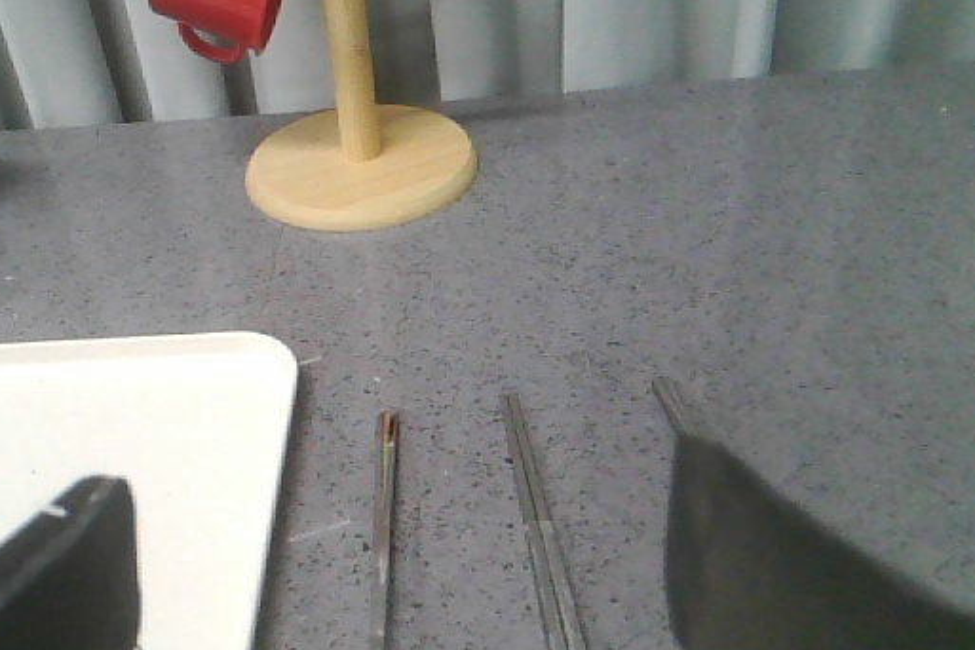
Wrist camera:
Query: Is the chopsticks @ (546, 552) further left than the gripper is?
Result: nope
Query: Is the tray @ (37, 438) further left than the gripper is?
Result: yep
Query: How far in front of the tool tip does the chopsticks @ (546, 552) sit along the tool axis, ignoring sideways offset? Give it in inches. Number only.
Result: 7.7
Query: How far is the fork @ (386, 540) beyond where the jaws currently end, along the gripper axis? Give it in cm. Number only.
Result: 20.6
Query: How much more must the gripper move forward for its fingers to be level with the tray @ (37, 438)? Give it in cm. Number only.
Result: 27.4
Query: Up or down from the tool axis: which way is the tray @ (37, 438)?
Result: down
